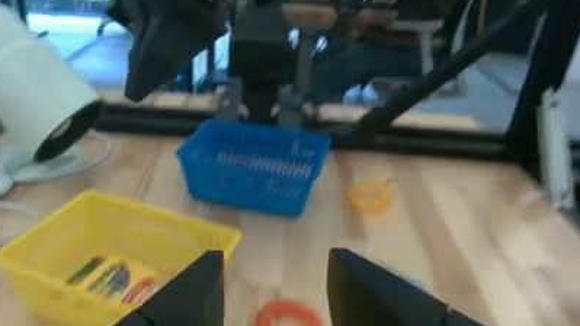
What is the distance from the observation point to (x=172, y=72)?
0.325m

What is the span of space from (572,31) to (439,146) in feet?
0.656

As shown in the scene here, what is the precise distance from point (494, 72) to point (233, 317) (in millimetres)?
4198

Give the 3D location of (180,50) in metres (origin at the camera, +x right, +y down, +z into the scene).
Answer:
(-0.076, -0.078, 0.326)

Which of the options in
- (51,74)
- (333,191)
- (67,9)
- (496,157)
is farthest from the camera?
(67,9)

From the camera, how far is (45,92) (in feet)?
1.559

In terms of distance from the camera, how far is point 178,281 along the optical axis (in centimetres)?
8.3

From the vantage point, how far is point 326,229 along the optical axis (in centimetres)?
49.2

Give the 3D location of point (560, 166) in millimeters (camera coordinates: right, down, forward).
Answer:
(324, 6, 605)

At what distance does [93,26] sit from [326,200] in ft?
13.425

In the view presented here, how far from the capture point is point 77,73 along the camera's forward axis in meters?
0.515

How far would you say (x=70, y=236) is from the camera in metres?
0.383

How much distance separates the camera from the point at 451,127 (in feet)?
2.440

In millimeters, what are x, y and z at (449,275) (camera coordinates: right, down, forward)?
(145, 104, 443)

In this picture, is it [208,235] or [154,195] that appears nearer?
[208,235]

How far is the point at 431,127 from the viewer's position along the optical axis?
737 millimetres

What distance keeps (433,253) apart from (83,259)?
331 millimetres

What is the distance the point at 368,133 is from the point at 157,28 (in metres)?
0.413

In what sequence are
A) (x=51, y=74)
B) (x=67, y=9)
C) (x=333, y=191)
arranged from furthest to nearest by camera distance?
(x=67, y=9) → (x=333, y=191) → (x=51, y=74)

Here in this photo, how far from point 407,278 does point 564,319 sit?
0.415 ft

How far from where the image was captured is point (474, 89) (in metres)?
3.614

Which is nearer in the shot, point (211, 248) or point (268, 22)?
point (211, 248)

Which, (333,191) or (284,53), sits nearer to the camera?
(333,191)
